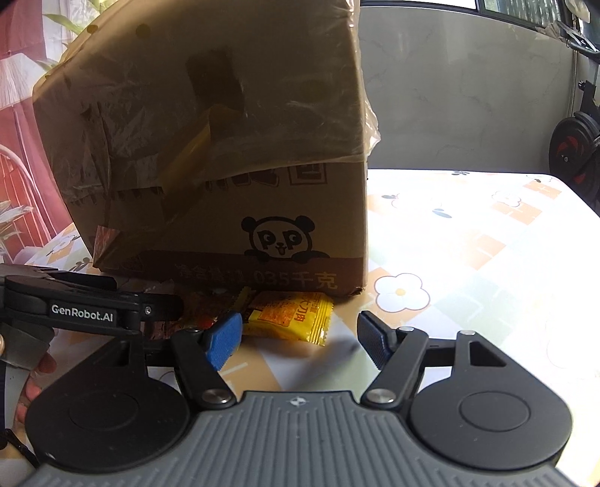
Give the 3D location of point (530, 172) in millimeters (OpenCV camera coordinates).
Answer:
(1411, -452, 1212)

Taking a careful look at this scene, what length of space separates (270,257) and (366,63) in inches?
52.55

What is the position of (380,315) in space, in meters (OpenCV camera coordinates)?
(0.054, 0.044, 0.174)

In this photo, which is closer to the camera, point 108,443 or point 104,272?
point 108,443

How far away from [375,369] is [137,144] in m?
0.20

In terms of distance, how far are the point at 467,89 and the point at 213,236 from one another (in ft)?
4.95

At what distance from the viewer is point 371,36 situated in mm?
1024

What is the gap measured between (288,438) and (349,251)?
0.13m

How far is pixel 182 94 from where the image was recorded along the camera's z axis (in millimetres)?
127

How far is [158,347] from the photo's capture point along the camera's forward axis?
0.08 meters

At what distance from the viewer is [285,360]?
15.7 cm

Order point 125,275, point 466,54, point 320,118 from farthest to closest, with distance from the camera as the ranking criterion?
point 466,54, point 125,275, point 320,118

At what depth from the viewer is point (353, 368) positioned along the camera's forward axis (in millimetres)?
146

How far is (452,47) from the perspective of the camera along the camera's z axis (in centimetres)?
95.7

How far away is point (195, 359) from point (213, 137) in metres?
0.11

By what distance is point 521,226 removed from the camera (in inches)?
8.62

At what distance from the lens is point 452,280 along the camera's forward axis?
18.5cm

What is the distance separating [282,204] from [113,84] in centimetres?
13.8

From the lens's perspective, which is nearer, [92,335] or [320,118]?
[320,118]

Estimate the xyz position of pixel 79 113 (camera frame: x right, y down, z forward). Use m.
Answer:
(-0.164, -0.101, 0.145)

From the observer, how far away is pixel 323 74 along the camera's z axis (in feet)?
0.36

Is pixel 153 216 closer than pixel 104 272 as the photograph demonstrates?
Yes

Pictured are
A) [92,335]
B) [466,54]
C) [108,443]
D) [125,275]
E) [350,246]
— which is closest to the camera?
[108,443]
